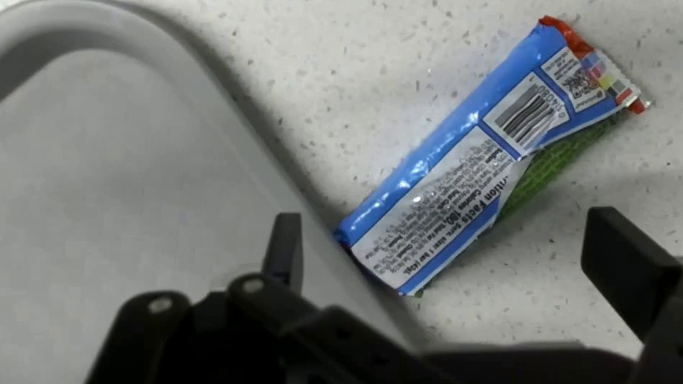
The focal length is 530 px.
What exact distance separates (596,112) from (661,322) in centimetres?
10.8

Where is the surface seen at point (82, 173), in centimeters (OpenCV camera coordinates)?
(-10.9, -0.8, 22.2)

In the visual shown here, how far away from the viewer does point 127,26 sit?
0.18 m

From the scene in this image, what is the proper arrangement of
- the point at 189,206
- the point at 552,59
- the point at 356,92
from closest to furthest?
the point at 552,59 → the point at 356,92 → the point at 189,206

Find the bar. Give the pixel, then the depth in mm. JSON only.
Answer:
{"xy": [455, 184], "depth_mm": 198}

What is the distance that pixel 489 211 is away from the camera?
0.655 feet

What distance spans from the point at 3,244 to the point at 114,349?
18.2cm

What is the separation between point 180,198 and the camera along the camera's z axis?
223 millimetres

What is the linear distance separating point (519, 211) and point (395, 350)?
0.15 meters

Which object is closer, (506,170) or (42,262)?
(506,170)

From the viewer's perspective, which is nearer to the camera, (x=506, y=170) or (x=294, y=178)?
(x=506, y=170)

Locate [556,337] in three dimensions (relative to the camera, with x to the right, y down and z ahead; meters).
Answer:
(0.098, 0.066, 0.242)

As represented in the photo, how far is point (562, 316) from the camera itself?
0.24 metres

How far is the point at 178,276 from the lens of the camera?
0.24m

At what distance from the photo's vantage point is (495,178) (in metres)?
0.20

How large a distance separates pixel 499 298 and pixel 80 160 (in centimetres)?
19.0

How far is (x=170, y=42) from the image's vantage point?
18.3 cm

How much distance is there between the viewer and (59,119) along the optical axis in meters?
0.21
